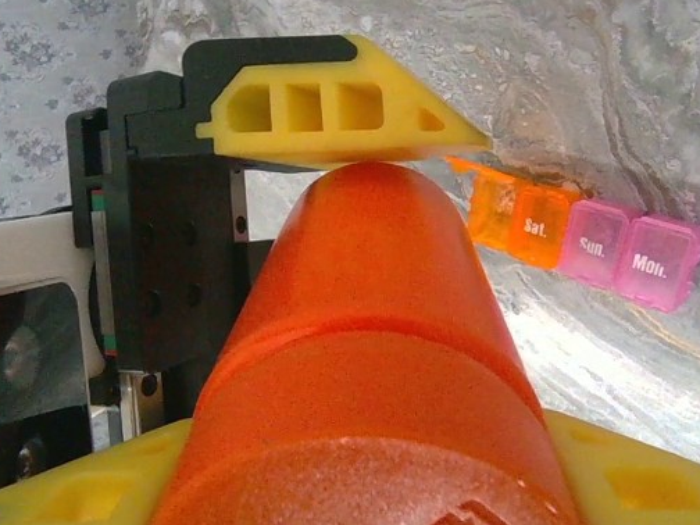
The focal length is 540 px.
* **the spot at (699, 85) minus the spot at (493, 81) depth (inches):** -2.8
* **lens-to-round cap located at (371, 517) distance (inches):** 2.1
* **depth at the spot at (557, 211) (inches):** 10.5
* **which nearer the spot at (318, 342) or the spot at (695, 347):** spot at (318, 342)
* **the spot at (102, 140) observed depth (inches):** 5.3
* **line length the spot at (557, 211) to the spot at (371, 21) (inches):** 7.2
